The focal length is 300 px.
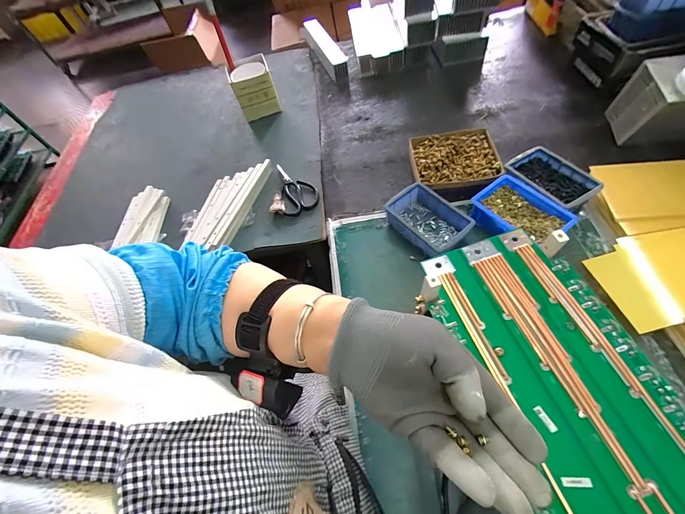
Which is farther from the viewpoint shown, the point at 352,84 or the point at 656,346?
the point at 352,84

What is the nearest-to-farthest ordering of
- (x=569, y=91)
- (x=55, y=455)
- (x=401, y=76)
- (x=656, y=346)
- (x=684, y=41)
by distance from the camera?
(x=55, y=455) < (x=656, y=346) < (x=684, y=41) < (x=569, y=91) < (x=401, y=76)

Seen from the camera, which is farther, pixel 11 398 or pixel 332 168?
pixel 332 168

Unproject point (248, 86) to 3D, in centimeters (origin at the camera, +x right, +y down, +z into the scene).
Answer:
(-24.8, -44.8, 79.4)

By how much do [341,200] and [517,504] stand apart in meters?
0.567

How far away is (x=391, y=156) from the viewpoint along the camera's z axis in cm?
72.5

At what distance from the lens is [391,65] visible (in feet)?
2.917

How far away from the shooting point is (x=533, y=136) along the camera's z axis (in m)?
0.692

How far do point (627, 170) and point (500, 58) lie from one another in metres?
0.510

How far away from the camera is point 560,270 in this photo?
0.938 feet

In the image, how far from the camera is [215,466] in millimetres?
173

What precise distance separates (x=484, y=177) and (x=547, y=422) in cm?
48.9

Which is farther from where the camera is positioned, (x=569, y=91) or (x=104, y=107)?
(x=104, y=107)

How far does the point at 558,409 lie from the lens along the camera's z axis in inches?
9.10

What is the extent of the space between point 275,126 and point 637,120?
2.642ft

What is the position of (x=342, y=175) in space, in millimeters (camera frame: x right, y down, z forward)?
(0, -188, 698)

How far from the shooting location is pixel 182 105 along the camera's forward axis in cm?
92.3

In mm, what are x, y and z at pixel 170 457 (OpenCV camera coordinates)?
(-92, 107, 161)

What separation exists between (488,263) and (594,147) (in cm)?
56.6

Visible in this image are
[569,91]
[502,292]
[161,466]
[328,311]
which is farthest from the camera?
[569,91]

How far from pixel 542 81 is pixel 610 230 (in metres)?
0.502

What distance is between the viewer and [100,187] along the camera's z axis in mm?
867

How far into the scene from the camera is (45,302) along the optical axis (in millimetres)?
175
